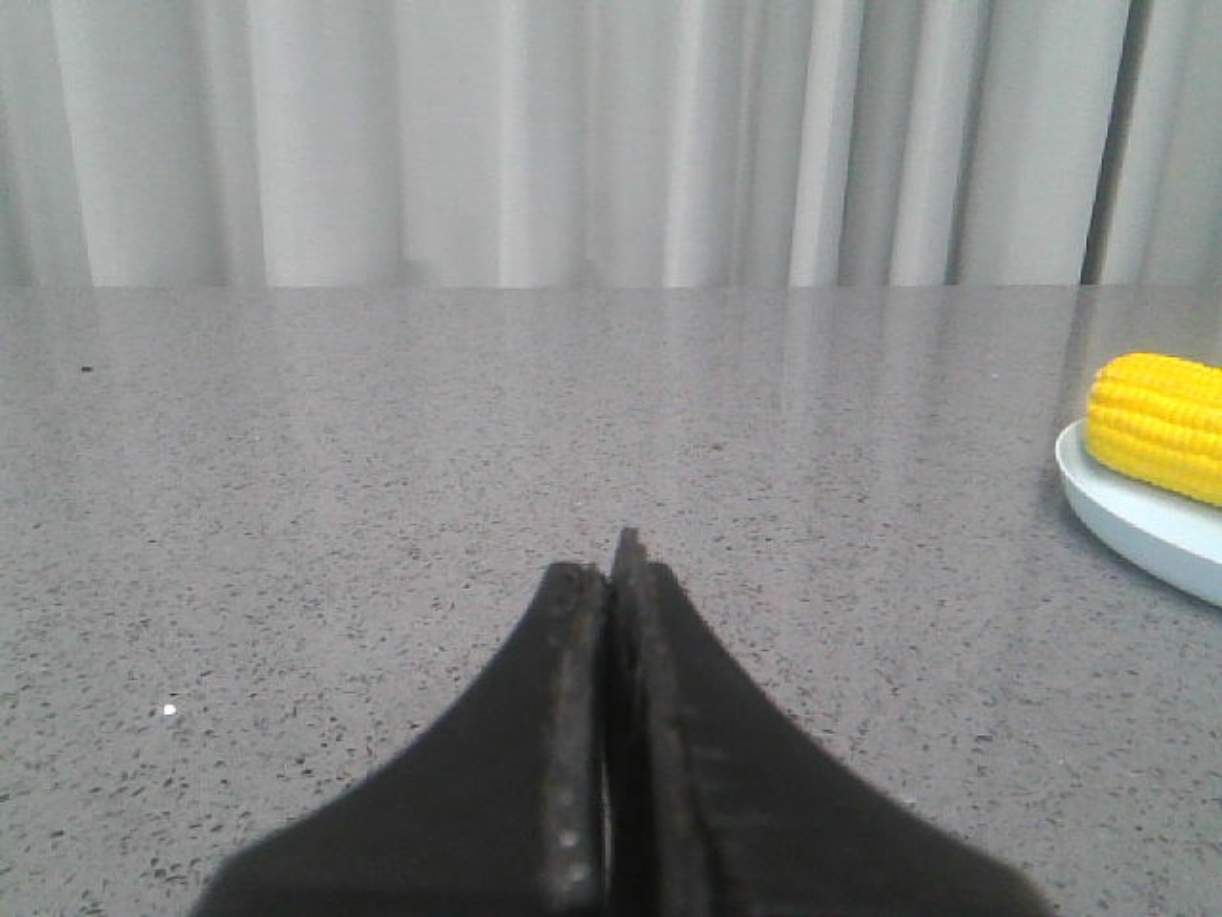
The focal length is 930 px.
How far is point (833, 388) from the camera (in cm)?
51.5
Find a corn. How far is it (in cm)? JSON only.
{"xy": [1156, 402], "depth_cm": 37.1}
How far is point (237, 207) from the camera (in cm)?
72.8
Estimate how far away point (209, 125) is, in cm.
71.1
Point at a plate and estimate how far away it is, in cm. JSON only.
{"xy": [1131, 526], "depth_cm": 31.7}
